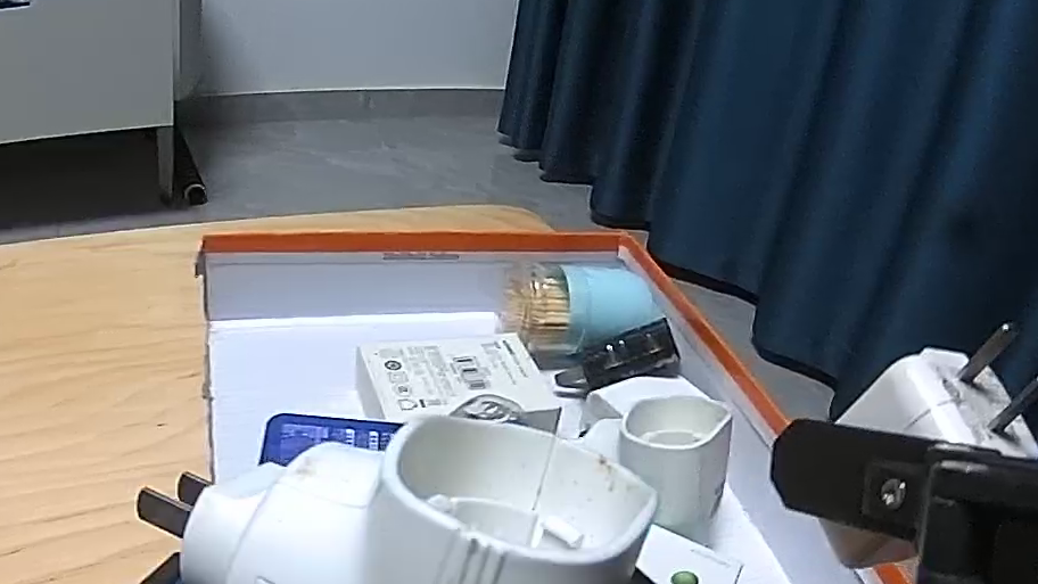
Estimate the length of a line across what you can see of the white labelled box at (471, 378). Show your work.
True size: about 7.8 cm
Edge pixels: (356, 371), (548, 383)
Size in the image = sqrt((548 - 356)^2 + (383 - 371)^2) = 192 px
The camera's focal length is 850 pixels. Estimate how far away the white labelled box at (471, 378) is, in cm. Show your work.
Distance = focal length * true size / size in the image = 850 * 7.8 / 192 = 34.5 cm
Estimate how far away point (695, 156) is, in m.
1.194
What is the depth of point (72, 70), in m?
1.034
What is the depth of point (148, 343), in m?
0.388
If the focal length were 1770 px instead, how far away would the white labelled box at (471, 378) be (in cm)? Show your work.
Distance = focal length * true size / size in the image = 1770 * 7.8 / 192 = 71.9 cm
